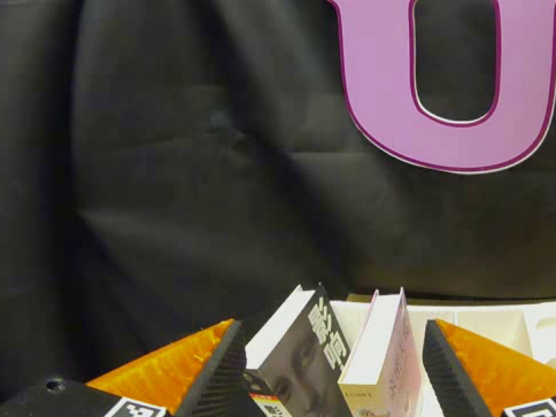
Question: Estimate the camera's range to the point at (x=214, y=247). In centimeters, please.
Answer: 55.3

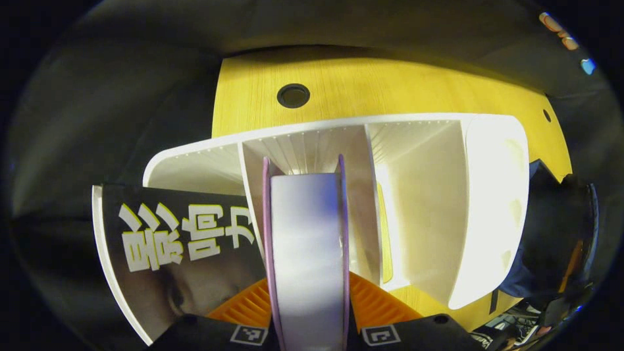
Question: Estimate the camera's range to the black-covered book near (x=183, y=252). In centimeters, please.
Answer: 11.1

